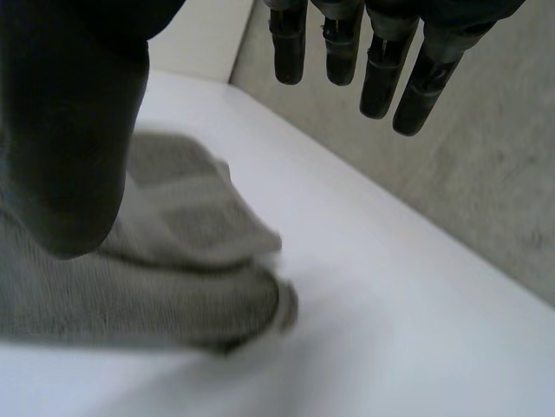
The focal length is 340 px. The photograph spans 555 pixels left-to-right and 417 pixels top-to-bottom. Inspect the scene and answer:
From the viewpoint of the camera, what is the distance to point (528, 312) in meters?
0.476

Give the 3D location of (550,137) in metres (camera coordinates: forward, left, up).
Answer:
(0.492, -0.401, 0.099)

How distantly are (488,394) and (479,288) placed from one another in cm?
19.1

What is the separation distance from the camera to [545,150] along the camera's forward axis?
0.497m

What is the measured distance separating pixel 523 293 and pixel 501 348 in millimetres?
171

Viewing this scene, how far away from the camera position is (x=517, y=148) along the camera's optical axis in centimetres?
52.0

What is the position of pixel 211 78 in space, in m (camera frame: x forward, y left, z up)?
(0.889, 0.165, 0.331)

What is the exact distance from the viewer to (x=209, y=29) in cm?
81.1

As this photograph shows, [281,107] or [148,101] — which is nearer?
[148,101]

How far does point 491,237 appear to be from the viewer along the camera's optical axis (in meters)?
0.555

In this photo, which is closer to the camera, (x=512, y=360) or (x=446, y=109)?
(x=512, y=360)

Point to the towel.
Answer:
(156,261)

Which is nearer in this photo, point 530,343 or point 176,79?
point 530,343

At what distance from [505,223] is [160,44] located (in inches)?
29.96

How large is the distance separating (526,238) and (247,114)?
1.836ft

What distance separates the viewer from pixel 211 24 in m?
0.805

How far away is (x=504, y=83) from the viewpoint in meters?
0.523

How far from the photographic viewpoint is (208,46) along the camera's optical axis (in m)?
0.834
